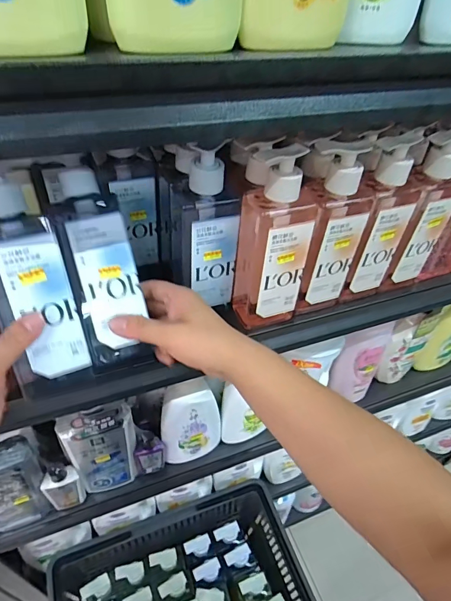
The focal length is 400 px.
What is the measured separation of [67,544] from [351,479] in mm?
753

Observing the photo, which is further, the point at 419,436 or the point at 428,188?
the point at 419,436

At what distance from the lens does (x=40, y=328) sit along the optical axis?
0.36 meters

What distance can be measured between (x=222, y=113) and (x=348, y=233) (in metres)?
0.22

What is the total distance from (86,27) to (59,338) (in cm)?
25.5

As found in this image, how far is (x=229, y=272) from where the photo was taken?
1.588 ft

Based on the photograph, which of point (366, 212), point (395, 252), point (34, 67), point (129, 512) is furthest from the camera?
point (129, 512)

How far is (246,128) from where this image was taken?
0.45m

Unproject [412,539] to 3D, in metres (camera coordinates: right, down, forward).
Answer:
(0.151, 0.193, 0.320)

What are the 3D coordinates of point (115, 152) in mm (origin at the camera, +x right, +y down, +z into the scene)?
(-125, -168, 451)

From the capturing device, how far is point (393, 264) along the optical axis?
1.737 ft

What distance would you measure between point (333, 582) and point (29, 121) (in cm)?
154.6

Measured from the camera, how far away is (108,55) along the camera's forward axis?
26.3 centimetres

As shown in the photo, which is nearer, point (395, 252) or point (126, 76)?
point (126, 76)

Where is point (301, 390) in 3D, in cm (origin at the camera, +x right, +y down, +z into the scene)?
(7.1, 8.4, 37.1)

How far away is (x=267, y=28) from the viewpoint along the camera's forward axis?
288 mm

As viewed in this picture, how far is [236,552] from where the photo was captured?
864 millimetres

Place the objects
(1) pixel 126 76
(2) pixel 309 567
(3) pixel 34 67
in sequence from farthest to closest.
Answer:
(2) pixel 309 567, (1) pixel 126 76, (3) pixel 34 67

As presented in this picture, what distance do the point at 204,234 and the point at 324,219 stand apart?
13.0cm

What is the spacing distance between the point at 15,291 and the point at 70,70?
7.92 inches

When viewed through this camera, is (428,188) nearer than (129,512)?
Yes

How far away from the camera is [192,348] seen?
1.290 feet

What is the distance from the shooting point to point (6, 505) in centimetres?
57.7
